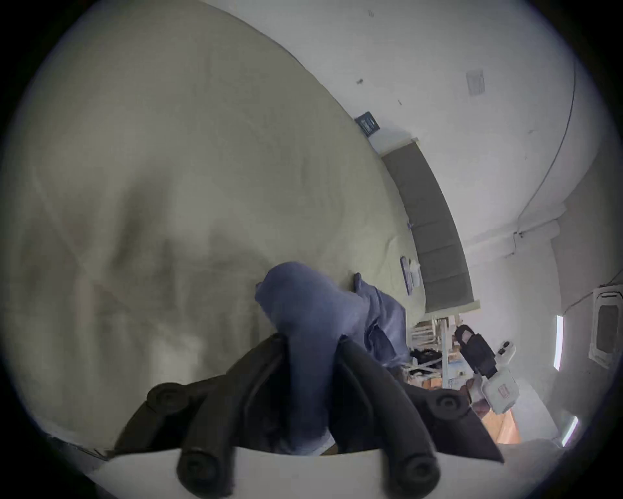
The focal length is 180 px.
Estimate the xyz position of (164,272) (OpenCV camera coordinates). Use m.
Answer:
(-0.103, 0.016, 0.101)

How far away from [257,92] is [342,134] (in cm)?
39.3

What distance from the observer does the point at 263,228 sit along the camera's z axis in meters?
0.187

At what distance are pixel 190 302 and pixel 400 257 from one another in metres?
0.755

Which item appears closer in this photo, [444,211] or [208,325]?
[208,325]

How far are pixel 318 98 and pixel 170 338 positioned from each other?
0.743 m

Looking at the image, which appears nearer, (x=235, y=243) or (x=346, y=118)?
(x=235, y=243)

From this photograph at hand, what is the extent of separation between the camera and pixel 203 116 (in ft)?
0.488

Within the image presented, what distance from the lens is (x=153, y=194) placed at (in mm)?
104

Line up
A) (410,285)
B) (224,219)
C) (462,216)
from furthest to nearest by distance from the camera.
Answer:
(462,216) > (410,285) > (224,219)

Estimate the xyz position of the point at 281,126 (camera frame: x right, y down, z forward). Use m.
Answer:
(-0.051, -0.211, 0.266)

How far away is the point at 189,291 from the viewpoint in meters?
0.113

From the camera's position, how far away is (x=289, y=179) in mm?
244

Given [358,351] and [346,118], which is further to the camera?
[346,118]

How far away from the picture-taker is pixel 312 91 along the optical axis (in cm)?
49.9

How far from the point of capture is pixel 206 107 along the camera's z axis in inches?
5.99

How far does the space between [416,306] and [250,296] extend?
83.8 centimetres

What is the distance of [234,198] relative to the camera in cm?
16.6

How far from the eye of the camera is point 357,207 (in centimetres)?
43.0

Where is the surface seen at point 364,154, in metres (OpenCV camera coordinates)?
(0.235, -0.427, 0.734)

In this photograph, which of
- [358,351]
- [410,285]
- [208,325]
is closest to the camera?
[358,351]

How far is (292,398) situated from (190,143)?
0.216 m

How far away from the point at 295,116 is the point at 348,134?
414 mm
